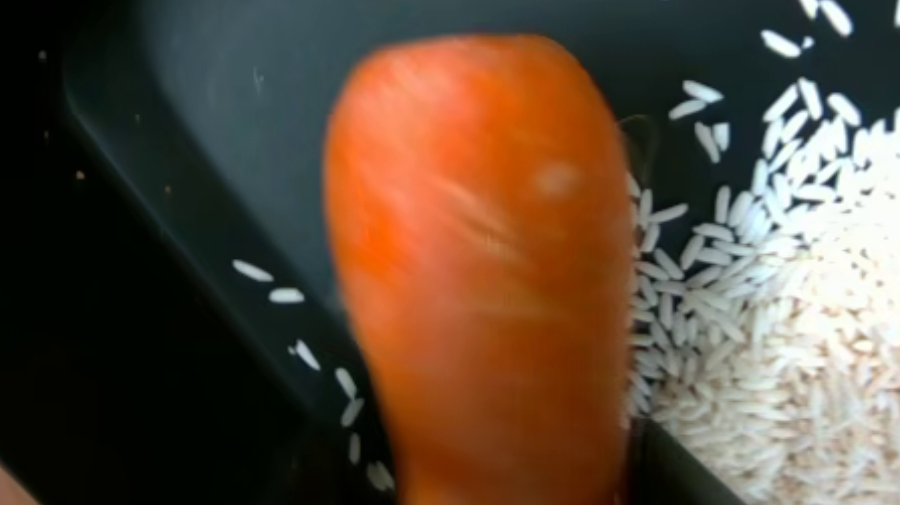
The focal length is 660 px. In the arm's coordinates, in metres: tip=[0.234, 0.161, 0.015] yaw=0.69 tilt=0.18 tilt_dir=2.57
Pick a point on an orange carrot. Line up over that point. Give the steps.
Orange carrot: pixel (474, 151)
Going straight down, the gripper lands at: (479, 452)
Offset right in the picture ≈ -0.001 m
Offset up in the picture ≈ 0.045 m
Picture right, in the arm's axes = (cos(yaw), sin(yaw)) = (cos(0.69), sin(0.69)) = (0.771, 0.637)
Picture up, in the arm's axes = (-sin(yaw), cos(yaw)) = (-0.637, 0.771)
Move = offset right * picture right + offset up * picture up = -0.001 * (0.771, 0.637) + 0.045 * (-0.637, 0.771) = (-0.029, 0.034) m
New position = tip + move = (0.234, 0.161) + (-0.029, 0.034) = (0.205, 0.195) m
Distance to move = sqrt((-0.029)^2 + 0.034^2) = 0.045 m
Lined up to begin with (within 0.02 m)? 0.045 >= 0.02, so no
